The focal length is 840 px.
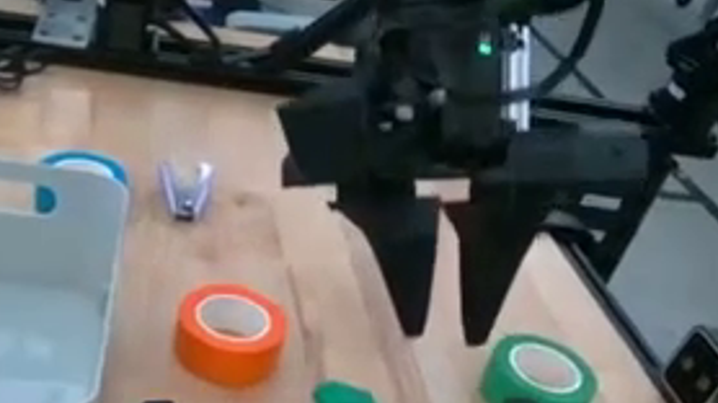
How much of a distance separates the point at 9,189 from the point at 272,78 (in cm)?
35.3

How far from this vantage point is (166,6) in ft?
2.651

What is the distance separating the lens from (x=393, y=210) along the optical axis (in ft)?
1.387

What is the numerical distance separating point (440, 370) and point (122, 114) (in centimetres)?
36.5

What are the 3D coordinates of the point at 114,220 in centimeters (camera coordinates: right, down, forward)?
(-13.4, 1.0, 44.7)

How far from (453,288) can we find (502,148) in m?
0.250

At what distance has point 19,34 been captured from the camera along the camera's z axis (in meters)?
0.759

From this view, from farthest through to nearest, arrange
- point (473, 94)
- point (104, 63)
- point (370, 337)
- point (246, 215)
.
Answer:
point (104, 63)
point (246, 215)
point (370, 337)
point (473, 94)

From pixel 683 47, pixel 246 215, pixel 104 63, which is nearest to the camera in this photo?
pixel 246 215

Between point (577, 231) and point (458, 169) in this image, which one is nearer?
point (458, 169)

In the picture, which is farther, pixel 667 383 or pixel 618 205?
pixel 618 205

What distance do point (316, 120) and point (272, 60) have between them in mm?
464

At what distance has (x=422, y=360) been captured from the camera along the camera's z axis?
511 millimetres

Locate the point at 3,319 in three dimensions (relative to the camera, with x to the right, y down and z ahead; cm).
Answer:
(-19.6, 6.4, 43.9)

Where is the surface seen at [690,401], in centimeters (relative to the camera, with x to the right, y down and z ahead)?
(19.6, 12.1, 51.6)

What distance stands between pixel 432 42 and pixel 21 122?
0.410m

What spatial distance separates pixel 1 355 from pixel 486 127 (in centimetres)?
26.9

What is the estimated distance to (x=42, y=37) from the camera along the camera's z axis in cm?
75.9

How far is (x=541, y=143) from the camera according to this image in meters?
0.362

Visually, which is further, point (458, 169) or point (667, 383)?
point (667, 383)

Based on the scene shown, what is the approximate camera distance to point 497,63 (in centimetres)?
37.1

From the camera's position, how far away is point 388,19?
0.381 metres

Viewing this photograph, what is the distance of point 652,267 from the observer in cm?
258.1
